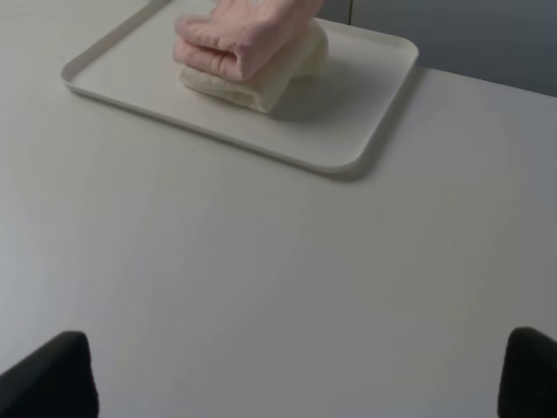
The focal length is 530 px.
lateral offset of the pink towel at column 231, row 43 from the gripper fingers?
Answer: Left: 3.3 centimetres
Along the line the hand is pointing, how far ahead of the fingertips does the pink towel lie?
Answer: 36.6 centimetres
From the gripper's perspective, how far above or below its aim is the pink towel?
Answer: Up: 3.1 centimetres
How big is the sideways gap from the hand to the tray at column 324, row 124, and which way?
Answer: Right: 5.4 centimetres
